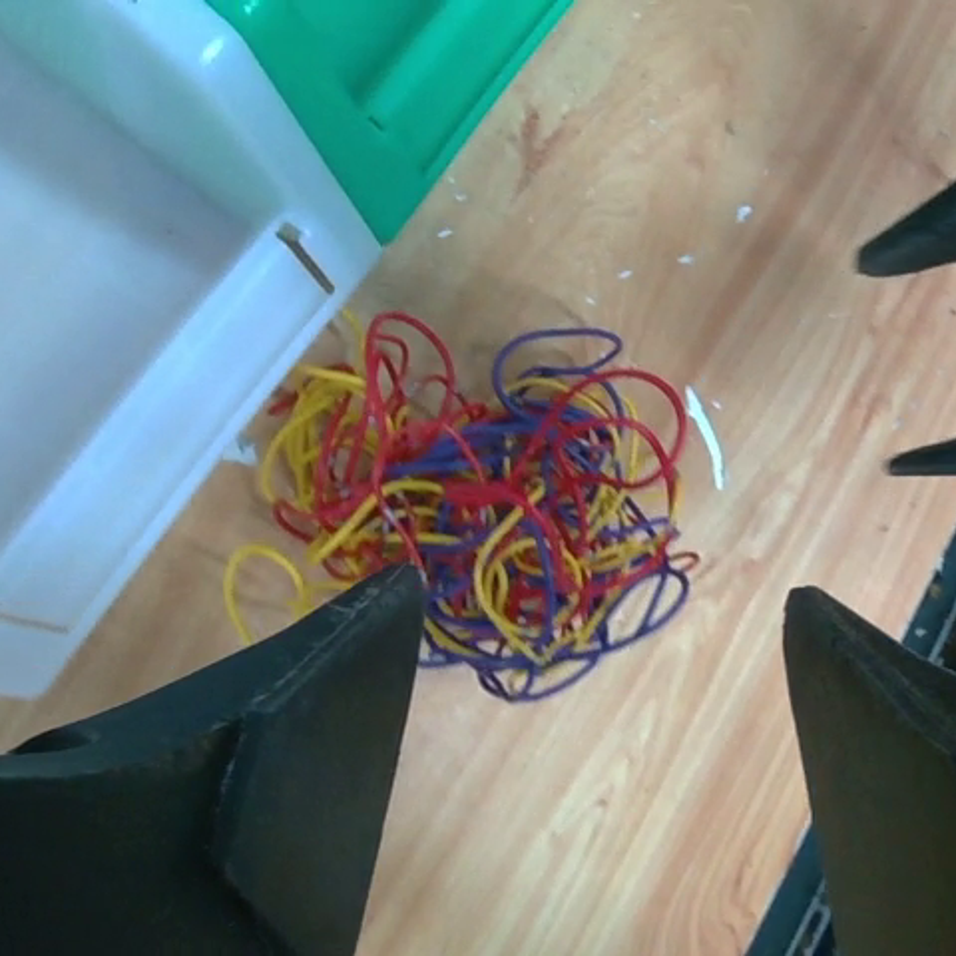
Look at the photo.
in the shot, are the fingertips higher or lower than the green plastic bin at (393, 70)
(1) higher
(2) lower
(2) lower
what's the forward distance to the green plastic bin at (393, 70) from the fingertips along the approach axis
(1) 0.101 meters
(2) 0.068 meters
(1) 0.101 meters
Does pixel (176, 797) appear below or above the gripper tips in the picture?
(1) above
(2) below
(2) below
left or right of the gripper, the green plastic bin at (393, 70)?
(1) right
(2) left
(2) left
